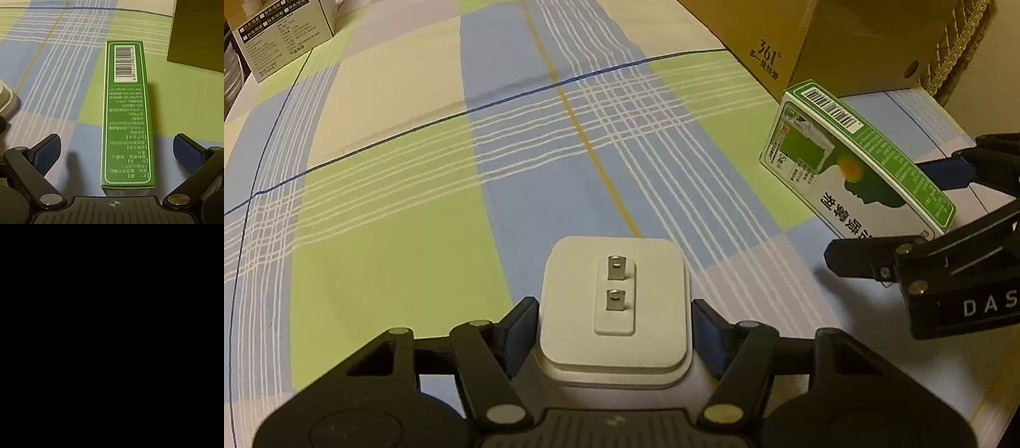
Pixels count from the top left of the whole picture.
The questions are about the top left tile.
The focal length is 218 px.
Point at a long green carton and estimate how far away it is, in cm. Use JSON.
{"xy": [128, 116], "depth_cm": 12.0}
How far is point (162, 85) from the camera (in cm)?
21.6
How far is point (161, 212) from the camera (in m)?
0.053
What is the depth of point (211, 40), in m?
0.191
